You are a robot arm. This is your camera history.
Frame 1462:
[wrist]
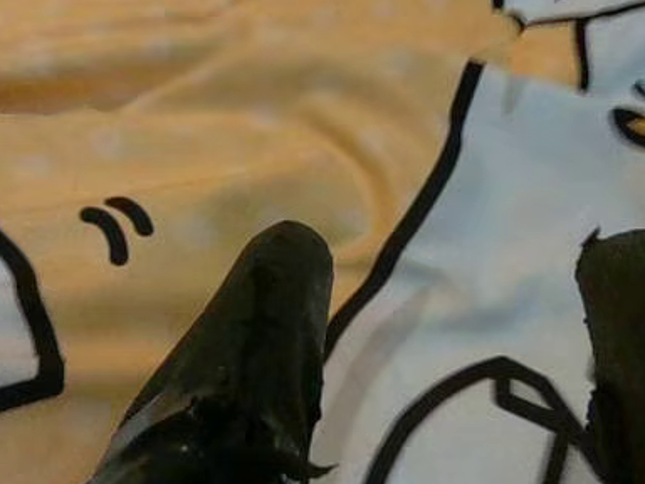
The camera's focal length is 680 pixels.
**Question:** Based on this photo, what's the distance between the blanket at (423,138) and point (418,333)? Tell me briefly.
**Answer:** Roughly 6.5cm.

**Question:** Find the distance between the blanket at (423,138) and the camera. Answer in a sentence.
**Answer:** It's about 22.1cm away.

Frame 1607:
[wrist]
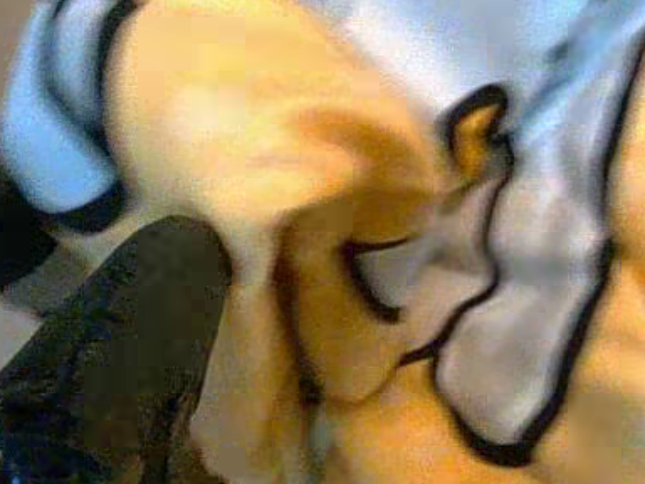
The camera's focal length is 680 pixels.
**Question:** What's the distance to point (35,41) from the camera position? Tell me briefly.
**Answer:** Depth: 14.0cm.

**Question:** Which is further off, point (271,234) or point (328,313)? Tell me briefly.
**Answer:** Probably point (328,313).

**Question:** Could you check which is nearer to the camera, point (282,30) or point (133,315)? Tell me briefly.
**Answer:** Point (133,315), I think.

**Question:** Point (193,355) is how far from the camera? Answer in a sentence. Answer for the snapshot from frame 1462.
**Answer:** I'd say 7.6cm.

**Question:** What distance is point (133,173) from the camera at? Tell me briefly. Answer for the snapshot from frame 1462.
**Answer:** 21.6cm from the camera.

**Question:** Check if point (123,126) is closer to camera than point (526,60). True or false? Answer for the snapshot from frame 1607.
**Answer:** true

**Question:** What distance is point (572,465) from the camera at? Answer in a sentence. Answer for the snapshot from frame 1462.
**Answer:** That's 17.2cm.

